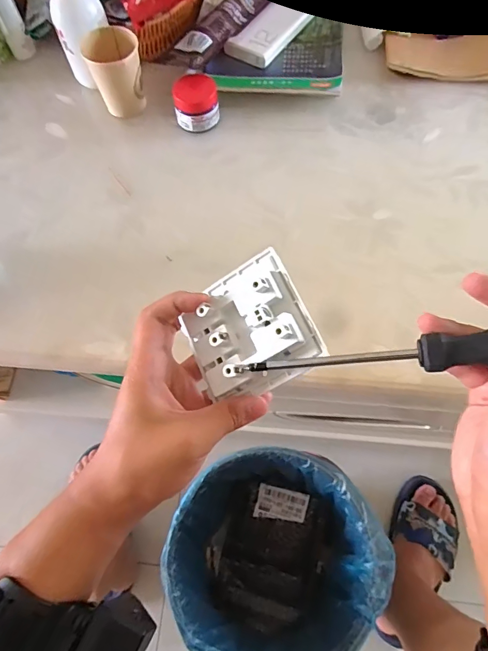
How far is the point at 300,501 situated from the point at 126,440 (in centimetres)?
46.0

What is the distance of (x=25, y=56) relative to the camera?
0.611 metres

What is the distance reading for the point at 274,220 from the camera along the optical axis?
0.483m

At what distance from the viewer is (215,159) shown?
0.519m

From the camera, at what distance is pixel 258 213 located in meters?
0.486

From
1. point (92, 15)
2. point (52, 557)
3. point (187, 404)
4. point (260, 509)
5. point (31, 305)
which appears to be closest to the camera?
point (52, 557)

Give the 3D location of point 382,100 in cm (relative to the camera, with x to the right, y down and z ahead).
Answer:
(18.7, -30.5, 55.9)

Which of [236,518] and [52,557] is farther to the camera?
[236,518]

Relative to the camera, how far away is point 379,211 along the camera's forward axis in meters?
0.476

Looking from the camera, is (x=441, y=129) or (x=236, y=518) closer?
(x=441, y=129)

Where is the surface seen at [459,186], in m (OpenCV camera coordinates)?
(0.256, -0.165, 0.490)

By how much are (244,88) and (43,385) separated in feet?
2.034

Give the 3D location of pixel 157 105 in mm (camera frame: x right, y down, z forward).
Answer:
(-120, -306, 573)

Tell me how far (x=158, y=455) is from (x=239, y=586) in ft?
1.604

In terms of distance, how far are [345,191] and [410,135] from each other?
5.07 inches

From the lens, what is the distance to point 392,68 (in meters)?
0.555

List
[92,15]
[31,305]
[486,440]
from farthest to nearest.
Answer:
[92,15] > [31,305] > [486,440]

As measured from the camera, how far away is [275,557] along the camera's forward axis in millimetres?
611

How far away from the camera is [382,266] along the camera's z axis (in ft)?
1.490

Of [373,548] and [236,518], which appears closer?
[373,548]

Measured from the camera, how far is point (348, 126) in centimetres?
53.0

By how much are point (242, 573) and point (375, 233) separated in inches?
20.24
